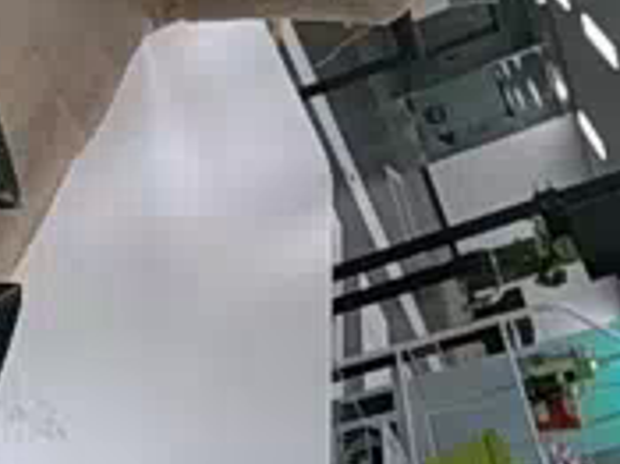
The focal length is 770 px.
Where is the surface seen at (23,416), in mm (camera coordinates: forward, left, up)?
(282, 107, -69)

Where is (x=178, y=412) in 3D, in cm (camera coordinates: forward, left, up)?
(39.9, 6.9, -9.5)

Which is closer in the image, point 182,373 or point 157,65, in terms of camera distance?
point 182,373

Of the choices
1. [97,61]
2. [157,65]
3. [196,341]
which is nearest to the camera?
[97,61]

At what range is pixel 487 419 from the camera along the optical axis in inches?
82.72

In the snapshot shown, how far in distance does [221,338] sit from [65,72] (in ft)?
0.665

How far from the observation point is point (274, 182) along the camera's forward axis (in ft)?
2.392

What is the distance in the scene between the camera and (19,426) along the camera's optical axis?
278mm

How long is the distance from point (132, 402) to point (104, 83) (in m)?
0.160

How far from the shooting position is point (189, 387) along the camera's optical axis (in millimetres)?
421

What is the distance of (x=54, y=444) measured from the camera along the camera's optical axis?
11.61 inches

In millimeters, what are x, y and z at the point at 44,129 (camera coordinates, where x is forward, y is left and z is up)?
(326, 114, 44)

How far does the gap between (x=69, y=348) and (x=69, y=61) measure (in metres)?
0.135

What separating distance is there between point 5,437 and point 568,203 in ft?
6.851

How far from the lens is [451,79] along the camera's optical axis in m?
9.502

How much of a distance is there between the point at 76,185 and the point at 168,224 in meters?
0.093

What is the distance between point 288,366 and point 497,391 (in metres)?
1.762

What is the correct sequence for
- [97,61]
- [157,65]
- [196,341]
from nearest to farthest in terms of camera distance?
[97,61]
[196,341]
[157,65]

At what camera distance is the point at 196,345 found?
0.448 meters

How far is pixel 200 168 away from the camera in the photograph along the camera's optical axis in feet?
1.804

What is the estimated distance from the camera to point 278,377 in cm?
56.1

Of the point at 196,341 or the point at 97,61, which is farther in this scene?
the point at 196,341

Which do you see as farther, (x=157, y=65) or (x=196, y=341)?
(x=157, y=65)
